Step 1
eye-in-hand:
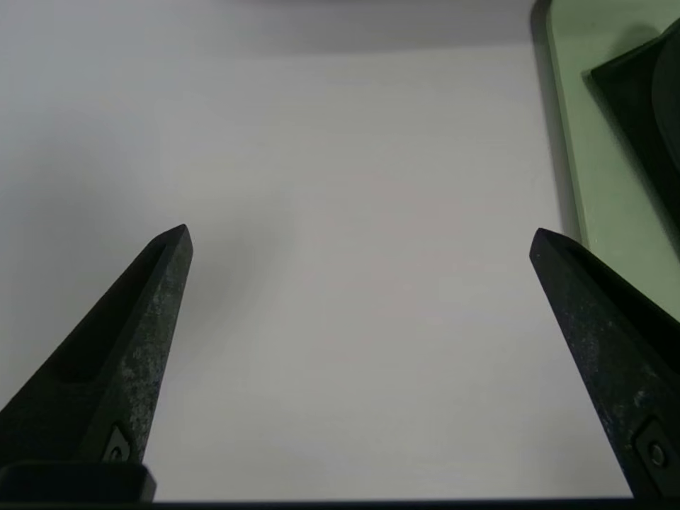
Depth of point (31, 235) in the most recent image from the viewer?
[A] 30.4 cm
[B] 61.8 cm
A

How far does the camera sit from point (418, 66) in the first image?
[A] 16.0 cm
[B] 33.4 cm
B

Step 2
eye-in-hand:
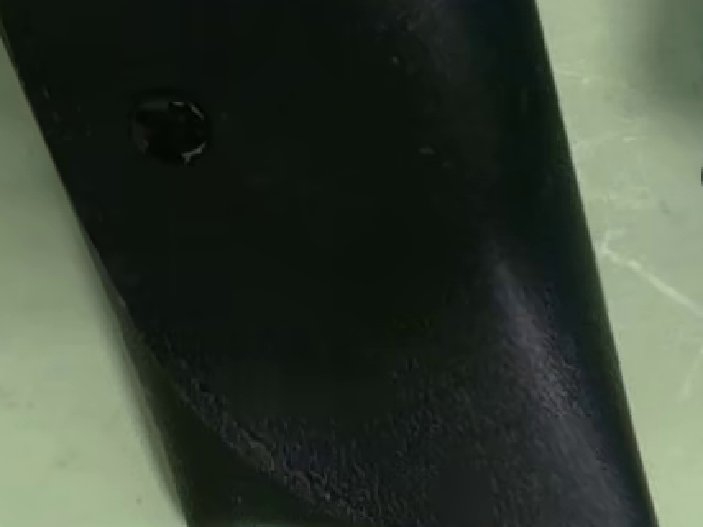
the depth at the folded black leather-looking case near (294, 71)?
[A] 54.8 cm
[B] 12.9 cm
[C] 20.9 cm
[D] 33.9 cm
B

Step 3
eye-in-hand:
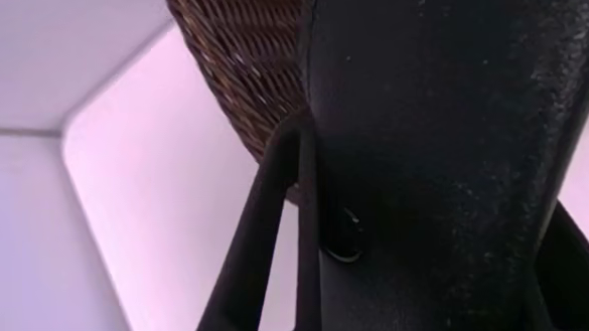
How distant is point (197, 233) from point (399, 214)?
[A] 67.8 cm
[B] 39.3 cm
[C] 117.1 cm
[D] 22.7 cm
B

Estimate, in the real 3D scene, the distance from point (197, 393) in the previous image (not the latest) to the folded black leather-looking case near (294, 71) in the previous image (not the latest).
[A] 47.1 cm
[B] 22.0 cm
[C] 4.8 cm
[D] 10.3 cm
C

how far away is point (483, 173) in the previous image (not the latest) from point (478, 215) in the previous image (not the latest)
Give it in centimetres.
0.6 cm

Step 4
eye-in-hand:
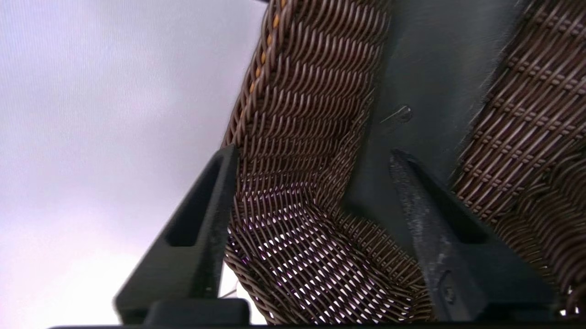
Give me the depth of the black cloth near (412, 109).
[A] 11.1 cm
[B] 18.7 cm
B

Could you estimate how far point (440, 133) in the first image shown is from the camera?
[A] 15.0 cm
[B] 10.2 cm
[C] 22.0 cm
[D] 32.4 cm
D

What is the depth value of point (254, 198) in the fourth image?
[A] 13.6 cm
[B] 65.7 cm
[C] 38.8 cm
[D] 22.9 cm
D

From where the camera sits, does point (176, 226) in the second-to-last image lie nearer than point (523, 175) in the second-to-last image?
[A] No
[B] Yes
A

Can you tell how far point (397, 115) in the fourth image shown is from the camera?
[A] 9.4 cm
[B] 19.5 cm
B

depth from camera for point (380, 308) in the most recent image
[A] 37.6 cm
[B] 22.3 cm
B

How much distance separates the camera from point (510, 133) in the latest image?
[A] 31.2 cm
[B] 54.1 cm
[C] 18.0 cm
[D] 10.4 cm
C

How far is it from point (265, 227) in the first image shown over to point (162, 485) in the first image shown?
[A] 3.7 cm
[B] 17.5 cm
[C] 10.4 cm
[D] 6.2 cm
B

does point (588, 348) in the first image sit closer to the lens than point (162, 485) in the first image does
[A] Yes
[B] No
A

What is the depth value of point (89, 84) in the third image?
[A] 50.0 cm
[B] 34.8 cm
A

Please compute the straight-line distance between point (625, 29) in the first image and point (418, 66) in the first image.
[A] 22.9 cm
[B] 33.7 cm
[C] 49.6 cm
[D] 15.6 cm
D

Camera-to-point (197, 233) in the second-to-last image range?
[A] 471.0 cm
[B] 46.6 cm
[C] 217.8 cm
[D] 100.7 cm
B

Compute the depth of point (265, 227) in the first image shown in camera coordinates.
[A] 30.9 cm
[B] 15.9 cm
A

